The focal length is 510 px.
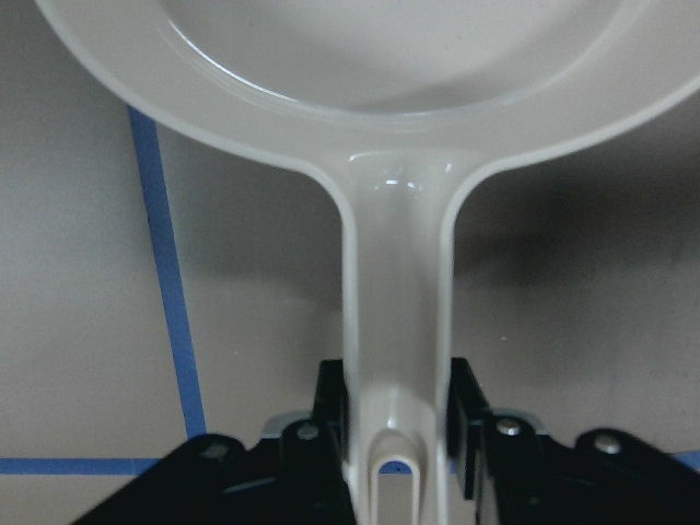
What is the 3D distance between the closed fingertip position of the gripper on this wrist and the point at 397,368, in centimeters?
0.6

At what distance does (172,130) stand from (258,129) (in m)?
0.056

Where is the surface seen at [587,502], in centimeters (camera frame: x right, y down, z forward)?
(4.2, 4.5, 9.5)

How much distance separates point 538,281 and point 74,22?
0.182m

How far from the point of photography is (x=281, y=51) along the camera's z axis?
0.180m

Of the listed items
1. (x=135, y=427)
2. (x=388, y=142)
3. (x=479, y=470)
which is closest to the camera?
(x=479, y=470)

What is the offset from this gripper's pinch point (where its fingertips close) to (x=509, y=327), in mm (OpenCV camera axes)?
(52, -11, 57)

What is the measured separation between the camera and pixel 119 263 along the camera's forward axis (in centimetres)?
21.5

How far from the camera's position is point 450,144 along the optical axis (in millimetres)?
157

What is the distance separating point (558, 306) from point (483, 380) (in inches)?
1.76

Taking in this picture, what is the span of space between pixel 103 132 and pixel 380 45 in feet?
0.367

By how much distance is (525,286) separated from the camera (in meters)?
0.210

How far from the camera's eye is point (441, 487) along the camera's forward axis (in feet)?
0.494

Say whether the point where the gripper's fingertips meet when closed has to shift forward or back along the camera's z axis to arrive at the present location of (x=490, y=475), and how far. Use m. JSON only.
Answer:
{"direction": "back", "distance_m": 0.064}

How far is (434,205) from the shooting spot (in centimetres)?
14.9

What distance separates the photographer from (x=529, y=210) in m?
0.201

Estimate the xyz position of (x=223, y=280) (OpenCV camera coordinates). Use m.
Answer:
(-0.057, 0.008, 0.215)

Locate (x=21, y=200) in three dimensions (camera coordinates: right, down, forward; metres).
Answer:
(-0.138, -0.025, 0.208)

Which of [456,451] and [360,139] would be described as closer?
[456,451]

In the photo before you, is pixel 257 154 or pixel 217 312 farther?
pixel 217 312

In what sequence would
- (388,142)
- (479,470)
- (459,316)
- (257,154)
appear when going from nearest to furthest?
(479,470) < (257,154) < (388,142) < (459,316)

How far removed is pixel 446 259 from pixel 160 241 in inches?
4.92

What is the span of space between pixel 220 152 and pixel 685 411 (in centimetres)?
22.7

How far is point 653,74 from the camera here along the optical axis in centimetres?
14.8

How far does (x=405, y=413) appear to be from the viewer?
0.157 metres

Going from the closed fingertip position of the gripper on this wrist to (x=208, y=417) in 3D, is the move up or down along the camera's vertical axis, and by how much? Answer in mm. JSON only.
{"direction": "down", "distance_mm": 33}

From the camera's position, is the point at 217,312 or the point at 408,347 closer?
the point at 408,347
